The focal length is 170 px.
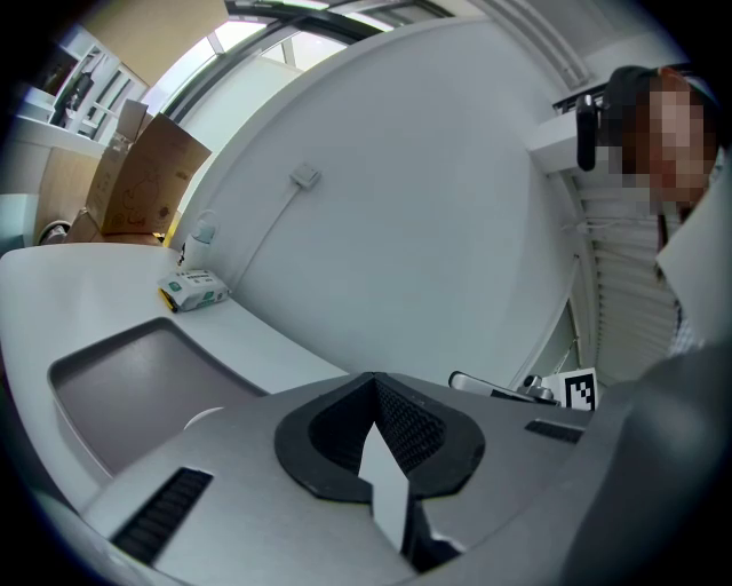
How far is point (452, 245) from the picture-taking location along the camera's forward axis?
28.07 inches

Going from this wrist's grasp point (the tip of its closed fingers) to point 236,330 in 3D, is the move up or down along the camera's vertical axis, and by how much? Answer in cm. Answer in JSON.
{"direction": "down", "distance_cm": 5.1}

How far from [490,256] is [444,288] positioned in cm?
32.3

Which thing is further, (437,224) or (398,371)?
(398,371)

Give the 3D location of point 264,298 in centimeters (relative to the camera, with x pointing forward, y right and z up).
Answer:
(60.8, -40.1, -2.5)

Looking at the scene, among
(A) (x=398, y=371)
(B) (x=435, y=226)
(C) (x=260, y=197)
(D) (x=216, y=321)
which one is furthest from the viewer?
(A) (x=398, y=371)

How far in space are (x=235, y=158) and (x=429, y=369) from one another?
1.286 meters

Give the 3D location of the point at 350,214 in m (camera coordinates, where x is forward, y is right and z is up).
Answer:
(0.610, -0.067, 0.288)

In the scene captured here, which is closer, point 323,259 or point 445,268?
point 323,259

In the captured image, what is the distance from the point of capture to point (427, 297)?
0.739 m

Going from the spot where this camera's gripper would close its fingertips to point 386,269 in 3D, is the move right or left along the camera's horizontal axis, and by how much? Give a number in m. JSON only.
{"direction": "right", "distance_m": 0.061}

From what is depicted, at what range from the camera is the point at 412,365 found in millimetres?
800

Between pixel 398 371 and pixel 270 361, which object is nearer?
pixel 270 361

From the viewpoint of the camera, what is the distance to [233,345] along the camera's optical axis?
0.349 meters

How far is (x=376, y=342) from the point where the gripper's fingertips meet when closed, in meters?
0.647

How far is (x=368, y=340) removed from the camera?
724 millimetres

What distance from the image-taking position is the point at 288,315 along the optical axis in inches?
25.12

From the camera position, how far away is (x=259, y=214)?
21.44 inches

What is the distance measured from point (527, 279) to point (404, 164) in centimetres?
101.8

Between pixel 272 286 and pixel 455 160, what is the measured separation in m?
0.963

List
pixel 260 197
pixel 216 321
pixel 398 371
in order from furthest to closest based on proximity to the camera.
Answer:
1. pixel 398 371
2. pixel 260 197
3. pixel 216 321

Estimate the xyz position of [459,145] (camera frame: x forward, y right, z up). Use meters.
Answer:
(0.617, 0.430, 0.693)

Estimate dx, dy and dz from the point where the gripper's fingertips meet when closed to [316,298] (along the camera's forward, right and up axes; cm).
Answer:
(53.6, -20.9, 2.9)

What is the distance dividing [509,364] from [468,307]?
72.4cm

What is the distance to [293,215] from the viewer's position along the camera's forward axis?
1.879 ft

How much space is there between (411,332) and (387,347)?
0.128 m

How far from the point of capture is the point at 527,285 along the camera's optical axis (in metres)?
0.883
